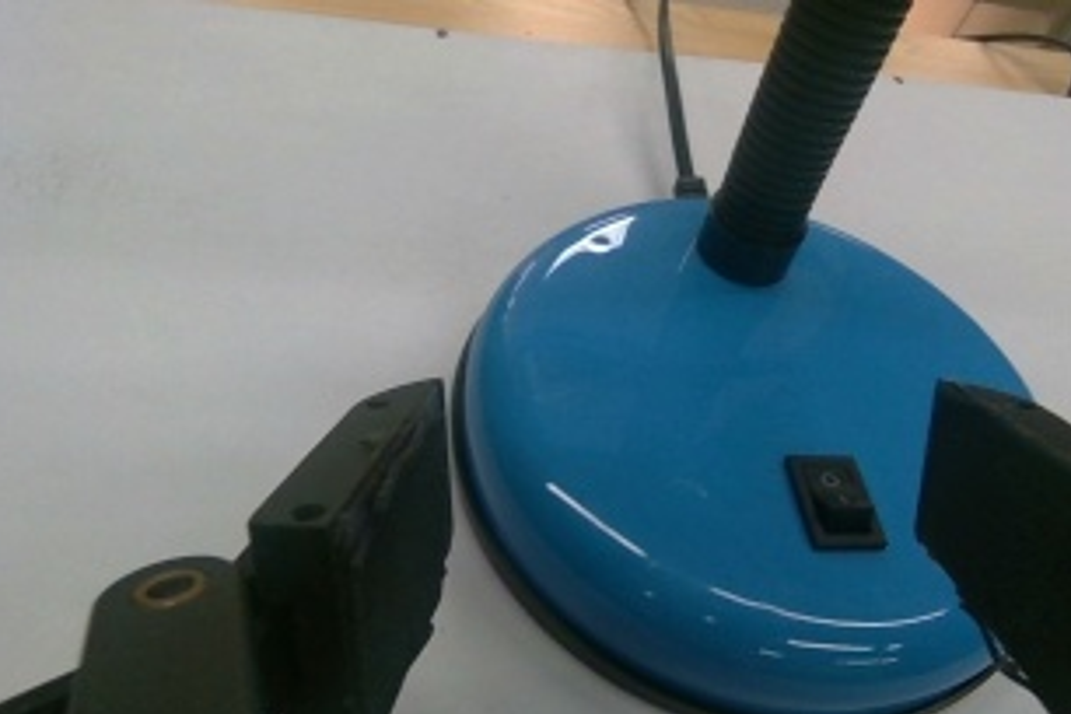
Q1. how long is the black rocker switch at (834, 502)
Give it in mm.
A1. I'd guess 20 mm.

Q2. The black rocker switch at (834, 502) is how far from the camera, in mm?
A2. 144 mm, roughly.

